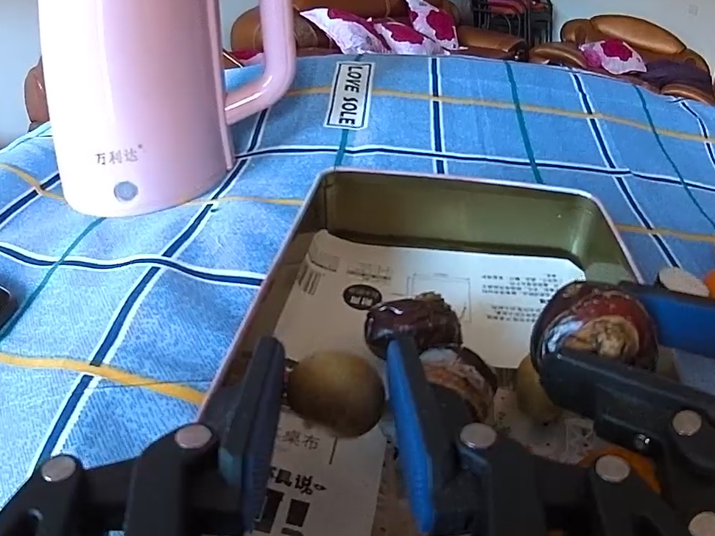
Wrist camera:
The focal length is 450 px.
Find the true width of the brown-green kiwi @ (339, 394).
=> 2.7 centimetres.
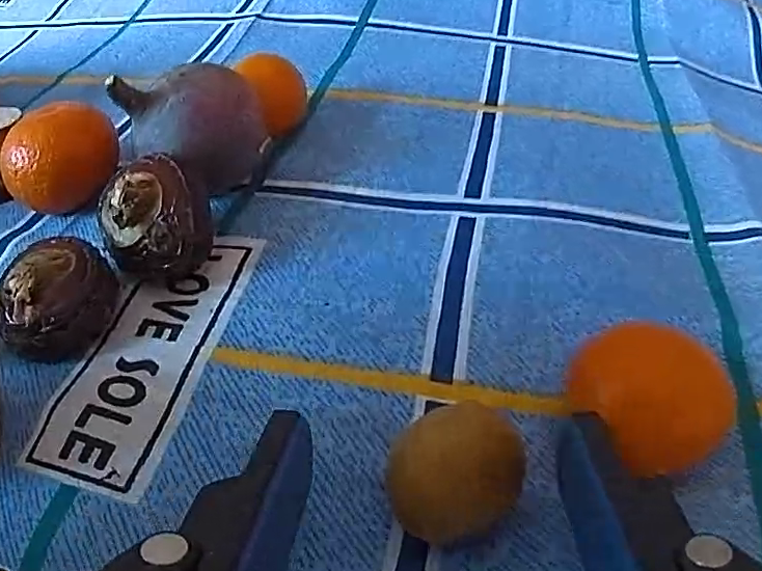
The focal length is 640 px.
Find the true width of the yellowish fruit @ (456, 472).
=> 2.8 centimetres.
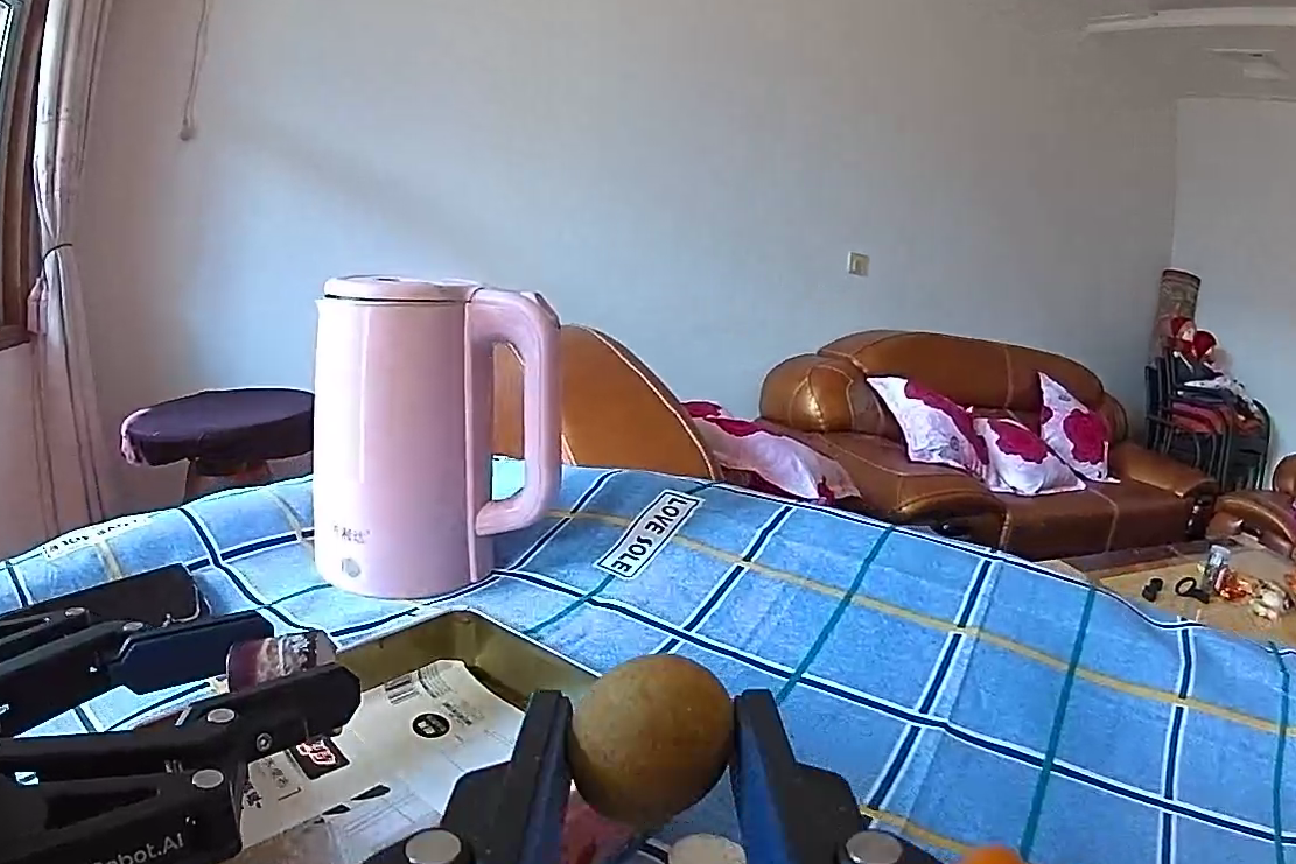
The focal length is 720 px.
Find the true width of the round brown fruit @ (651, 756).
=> 2.8 centimetres.
